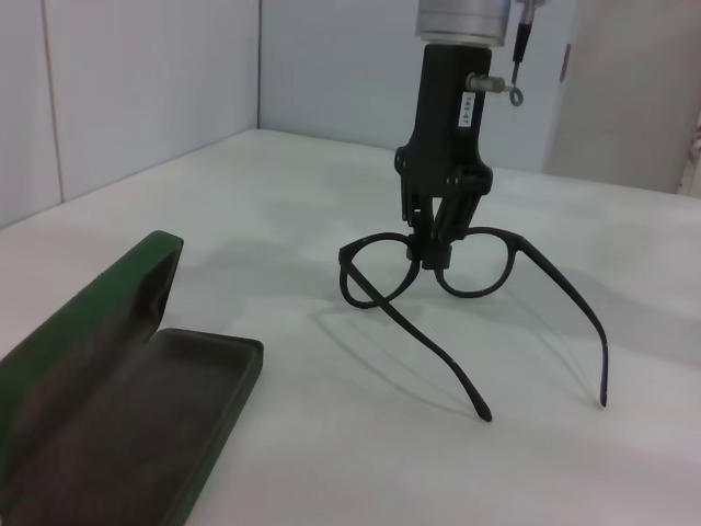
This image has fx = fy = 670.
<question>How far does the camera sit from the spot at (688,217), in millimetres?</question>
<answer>712 millimetres</answer>
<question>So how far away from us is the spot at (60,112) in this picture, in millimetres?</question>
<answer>574 millimetres</answer>
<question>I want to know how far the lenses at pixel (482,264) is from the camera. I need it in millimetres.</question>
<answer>558 millimetres</answer>
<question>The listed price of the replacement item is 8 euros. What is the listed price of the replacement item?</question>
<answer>The listed price of the replacement item is 8 euros.</answer>
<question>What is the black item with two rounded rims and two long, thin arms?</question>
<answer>It is a pair of eyeglasses.</answer>
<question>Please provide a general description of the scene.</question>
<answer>A black gripper-like device reaches down from above to the bridge of a pair of black eyeglasses over a white surface. An open case with a green exterior and a dark interior lies at the left. Plain, pale panels stand in the background.</answer>
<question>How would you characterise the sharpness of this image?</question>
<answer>Slightly soft and grainy</answer>
